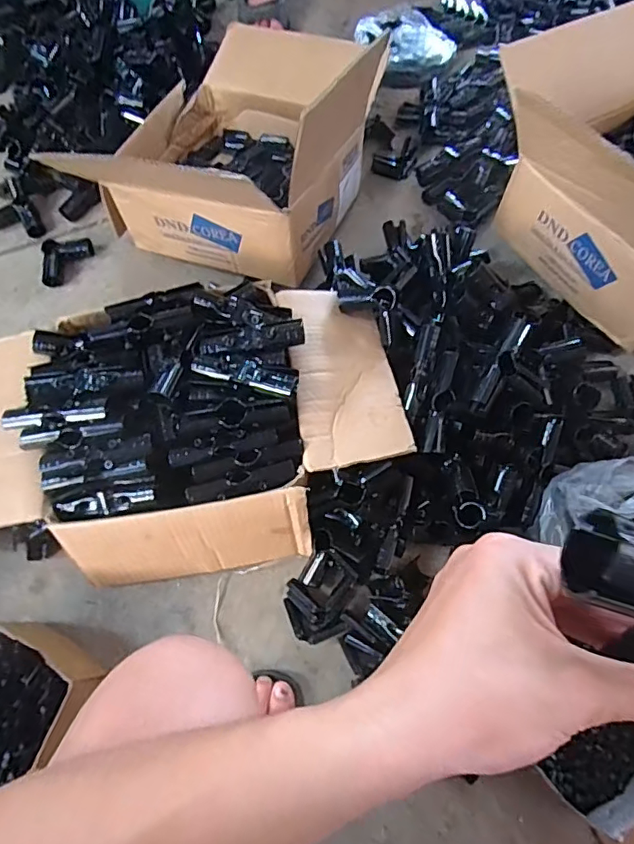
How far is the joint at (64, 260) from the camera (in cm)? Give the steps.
Opposite edges: (41, 252), (95, 252)
Real size ≈ 9.4 cm
Apparent size = 95 − 41 = 54 px
Focal length ≈ 530 px
Depth = focal length × real size / apparent size = 530 × 9.4 / 54 = 92.3 cm
